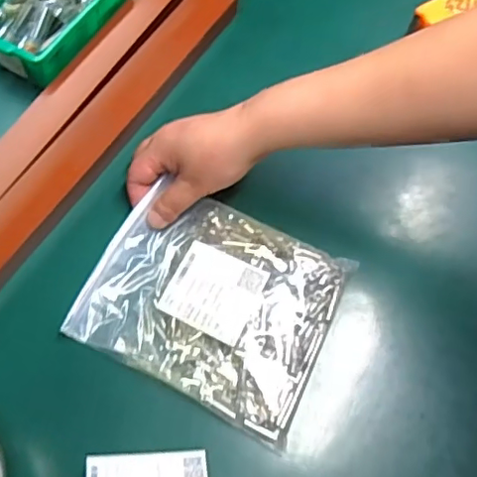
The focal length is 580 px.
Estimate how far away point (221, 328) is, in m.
0.42
